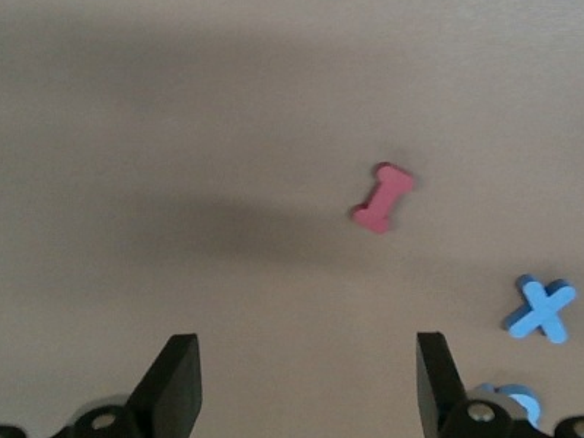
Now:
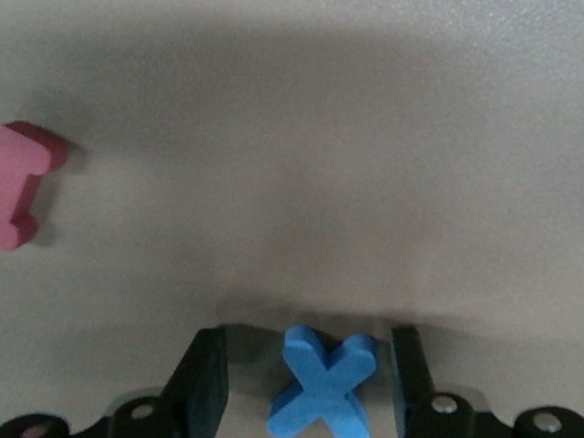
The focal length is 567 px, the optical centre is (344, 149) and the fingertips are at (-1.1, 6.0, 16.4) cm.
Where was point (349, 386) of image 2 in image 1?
[558, 307]
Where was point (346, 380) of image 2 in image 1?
[557, 303]
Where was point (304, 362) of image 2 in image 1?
[535, 293]
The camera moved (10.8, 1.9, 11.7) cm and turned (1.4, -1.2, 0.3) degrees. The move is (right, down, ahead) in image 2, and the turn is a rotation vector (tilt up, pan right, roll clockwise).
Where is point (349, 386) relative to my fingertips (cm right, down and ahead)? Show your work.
In image 1: (558, 307)
Lens distortion: small
Corrected for the turn = (558, 307) rotated by (-1.4, 1.2, -0.3) degrees = (574, 322)
Disparity in x = 574 − 349 = 225 px
Pixels from centre = 574 − 344 = 230 px
Depth = (focal length × move right − pixels from centre × move ahead) / disparity = (567 × 10.8 − 230 × 11.7) / 225 = (6123.6 − 2691) / 225 = 3432.6 / 225 = 15.3 cm
Right of the camera = (x − centre x) × depth / focal length = (349 − 344) × 15.3 / 567 = 0.1 cm
Down from the camera = (y − centre y) × depth / focal length = (386 − 149) × 15.3 / 567 = 6.4 cm
Offset = (right, down, depth) − fingertips = (0.1, 6.4, 15.3) − (-1.1, 6.0, 16.4) = (1.2, 0.4, -1.1) cm
Is that point where the fingertips would close? yes
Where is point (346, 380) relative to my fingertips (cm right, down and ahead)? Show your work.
In image 1: (557, 303)
Lens distortion: small
Corrected for the turn = (557, 303) rotated by (-1.4, 1.2, -0.3) degrees = (573, 318)
Disparity in x = 573 − 346 = 227 px
Pixels from centre = 573 − 344 = 229 px
Depth = (focal length × move right − pixels from centre × move ahead) / disparity = (567 × 10.8 − 229 × 11.7) / 227 = (6123.6 − 2679.3) / 227 = 3444.3 / 227 = 15.2 cm
Right of the camera = (x − centre x) × depth / focal length = (346 − 344) × 15.2 / 567 = 0.1 cm
Down from the camera = (y − centre y) × depth / focal length = (380 − 149) × 15.2 / 567 = 6.2 cm
Offset = (right, down, depth) − fingertips = (0.1, 6.2, 15.2) − (-1.1, 6.0, 16.4) = (1.2, 0.2, -1.2) cm
Is that point where the fingertips would close? yes
